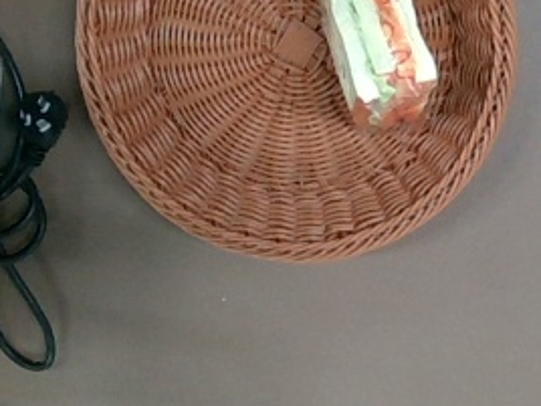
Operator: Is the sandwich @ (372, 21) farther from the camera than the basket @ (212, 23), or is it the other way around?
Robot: the basket
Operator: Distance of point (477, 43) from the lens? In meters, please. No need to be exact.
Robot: 0.51 m
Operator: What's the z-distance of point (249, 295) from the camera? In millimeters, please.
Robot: 625 mm
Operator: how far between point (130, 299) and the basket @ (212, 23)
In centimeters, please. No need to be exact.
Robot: 23 cm
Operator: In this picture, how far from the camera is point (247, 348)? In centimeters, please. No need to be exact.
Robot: 64 cm
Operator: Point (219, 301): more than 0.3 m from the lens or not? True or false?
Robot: true
